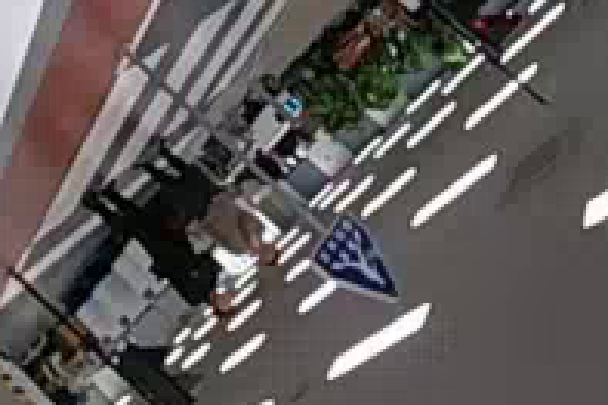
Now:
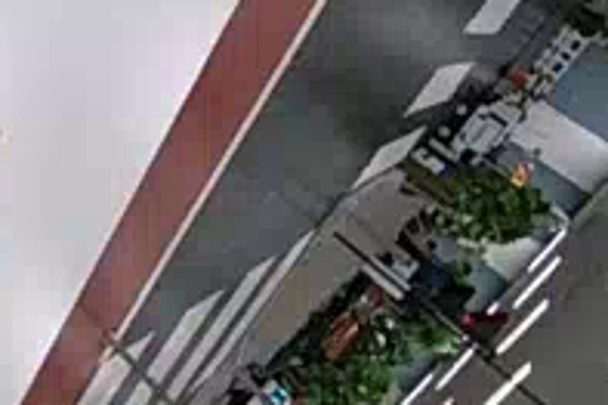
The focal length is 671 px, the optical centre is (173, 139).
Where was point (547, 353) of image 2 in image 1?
[555, 54]
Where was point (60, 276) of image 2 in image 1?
out of view
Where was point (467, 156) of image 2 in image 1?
out of view
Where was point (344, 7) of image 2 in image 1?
out of view
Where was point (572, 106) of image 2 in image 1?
out of view
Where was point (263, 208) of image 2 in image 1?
out of view
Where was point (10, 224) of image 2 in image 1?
out of view
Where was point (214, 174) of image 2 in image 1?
out of view
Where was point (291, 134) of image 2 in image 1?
out of view
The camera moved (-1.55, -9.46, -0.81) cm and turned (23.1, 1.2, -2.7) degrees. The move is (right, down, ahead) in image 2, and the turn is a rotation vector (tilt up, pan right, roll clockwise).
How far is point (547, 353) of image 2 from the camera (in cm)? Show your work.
Same point in image 1: (555, 54)
Lens distortion: small
Without the rotation = (555, 54) rotated by (-23.1, -1.2, 2.7) degrees = (547, 348)
Parallax in y = 348 - 353 = -5 px, too small to triangulate
Depth: about 802.4 cm
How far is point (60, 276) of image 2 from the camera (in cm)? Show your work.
Same point in image 1: out of view, so can't triangulate
Depth: about 61.3 cm
